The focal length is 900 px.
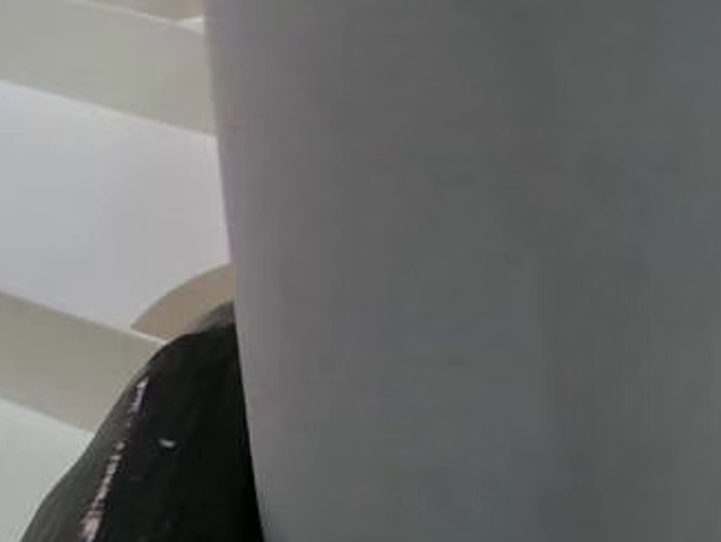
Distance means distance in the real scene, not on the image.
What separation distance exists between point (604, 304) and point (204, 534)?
0.096 feet

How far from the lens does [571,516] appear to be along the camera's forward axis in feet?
0.176

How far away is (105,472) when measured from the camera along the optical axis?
0.061 meters

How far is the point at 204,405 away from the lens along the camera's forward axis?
65mm

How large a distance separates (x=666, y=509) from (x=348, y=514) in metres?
0.020

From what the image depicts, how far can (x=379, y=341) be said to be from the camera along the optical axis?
0.051m

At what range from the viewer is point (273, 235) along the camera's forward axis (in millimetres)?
53

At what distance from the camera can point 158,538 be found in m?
0.057

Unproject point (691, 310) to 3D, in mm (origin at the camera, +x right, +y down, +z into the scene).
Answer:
(19, 2, 50)

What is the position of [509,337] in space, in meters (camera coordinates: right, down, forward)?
(0.008, 0.004, 0.050)

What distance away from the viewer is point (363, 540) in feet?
0.188

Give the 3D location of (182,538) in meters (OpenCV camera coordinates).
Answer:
(-0.011, 0.017, 0.057)

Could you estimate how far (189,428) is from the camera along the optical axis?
0.207ft

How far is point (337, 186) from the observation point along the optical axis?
0.050 metres
